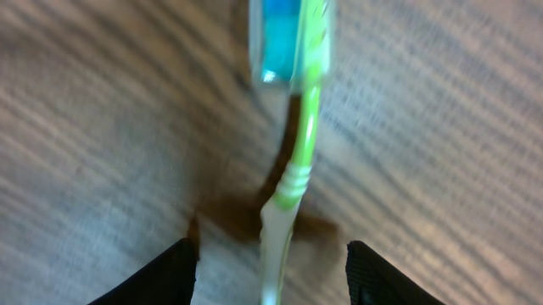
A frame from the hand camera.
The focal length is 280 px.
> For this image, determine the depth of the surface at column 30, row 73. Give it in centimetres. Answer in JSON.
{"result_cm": 7.9}
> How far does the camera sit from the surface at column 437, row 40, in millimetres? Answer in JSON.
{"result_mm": 93}
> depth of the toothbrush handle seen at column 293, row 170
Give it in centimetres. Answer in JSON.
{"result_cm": 9.3}
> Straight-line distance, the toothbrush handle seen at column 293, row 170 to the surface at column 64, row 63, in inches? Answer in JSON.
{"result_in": 3.0}
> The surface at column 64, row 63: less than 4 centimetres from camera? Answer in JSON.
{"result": false}
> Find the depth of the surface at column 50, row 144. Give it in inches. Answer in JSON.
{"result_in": 3.3}
